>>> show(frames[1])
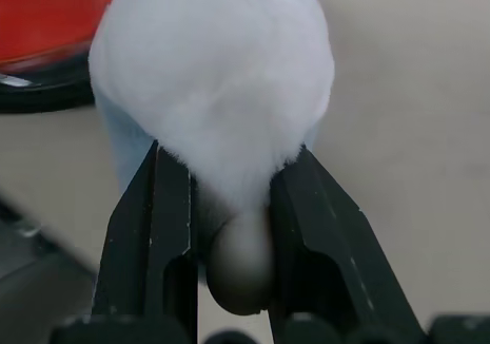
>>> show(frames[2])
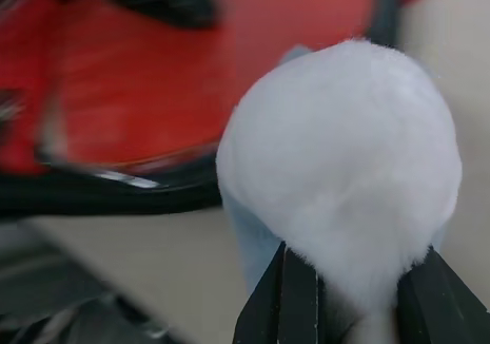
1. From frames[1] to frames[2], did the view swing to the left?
yes
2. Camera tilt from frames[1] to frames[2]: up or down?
up
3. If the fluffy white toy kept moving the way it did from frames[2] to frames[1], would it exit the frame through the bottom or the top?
the top
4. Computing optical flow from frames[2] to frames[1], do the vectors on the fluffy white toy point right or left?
left
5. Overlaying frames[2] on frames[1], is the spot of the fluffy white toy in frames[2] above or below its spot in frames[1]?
below
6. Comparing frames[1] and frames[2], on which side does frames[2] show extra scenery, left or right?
left
